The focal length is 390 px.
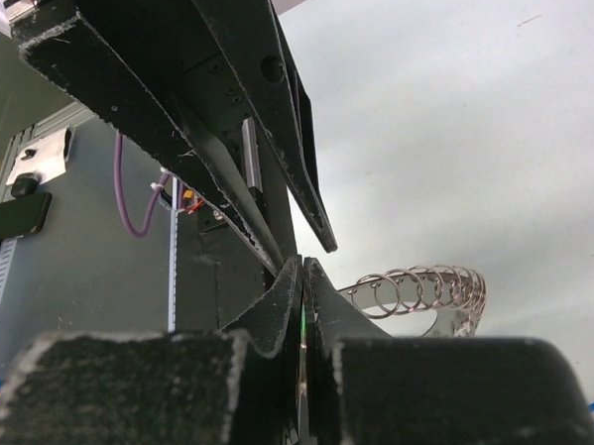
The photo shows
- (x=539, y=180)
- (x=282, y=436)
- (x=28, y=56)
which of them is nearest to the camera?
(x=282, y=436)

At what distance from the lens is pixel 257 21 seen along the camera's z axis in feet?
0.387

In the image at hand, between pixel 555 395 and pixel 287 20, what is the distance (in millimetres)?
661

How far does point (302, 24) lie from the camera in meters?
0.580

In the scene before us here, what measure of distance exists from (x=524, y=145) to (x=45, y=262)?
0.670 m

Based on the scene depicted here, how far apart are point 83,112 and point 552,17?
0.785 m

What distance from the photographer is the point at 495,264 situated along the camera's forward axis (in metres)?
0.324

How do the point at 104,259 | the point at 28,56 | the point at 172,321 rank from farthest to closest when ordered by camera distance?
the point at 104,259 > the point at 172,321 > the point at 28,56

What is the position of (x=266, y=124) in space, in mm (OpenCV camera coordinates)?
(-11, -35, 139)

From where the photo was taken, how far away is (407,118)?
16.78 inches

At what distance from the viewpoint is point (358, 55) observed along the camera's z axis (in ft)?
1.644

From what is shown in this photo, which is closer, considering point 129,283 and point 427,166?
point 427,166

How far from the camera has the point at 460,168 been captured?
0.374 metres

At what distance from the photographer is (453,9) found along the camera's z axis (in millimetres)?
462

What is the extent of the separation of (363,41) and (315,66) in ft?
0.232

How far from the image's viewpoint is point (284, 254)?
1.402 ft

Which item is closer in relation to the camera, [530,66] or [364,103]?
[530,66]

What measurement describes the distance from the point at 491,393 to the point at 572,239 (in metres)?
0.345

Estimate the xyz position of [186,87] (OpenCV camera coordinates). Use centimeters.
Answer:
(-4.4, -5.4, 15.5)

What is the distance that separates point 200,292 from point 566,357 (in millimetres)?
353

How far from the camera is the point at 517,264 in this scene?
31.7 centimetres

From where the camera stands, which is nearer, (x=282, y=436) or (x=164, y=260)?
(x=282, y=436)

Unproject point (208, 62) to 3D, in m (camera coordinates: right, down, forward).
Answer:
(-0.034, -0.061, 0.149)
